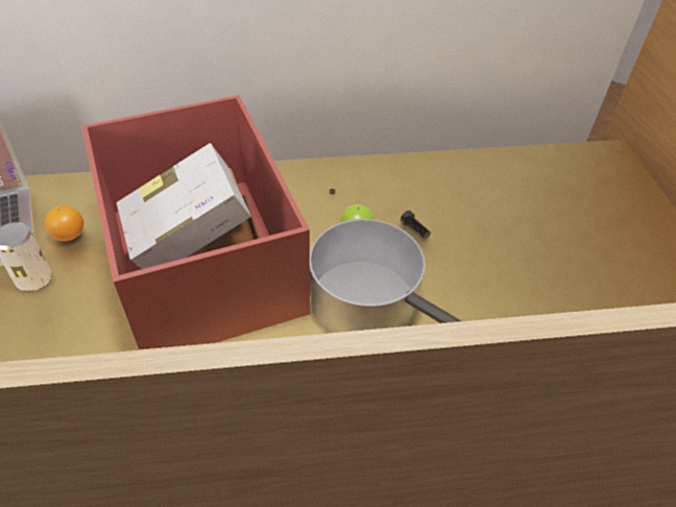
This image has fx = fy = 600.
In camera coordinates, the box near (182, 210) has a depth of 991 mm.
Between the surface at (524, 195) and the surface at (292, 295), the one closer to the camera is the surface at (292, 295).
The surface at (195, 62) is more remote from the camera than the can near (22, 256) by 307 mm.
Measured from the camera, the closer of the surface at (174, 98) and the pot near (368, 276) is the pot near (368, 276).
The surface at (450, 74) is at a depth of 1472 mm.
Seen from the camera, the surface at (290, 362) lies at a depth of 414 mm.
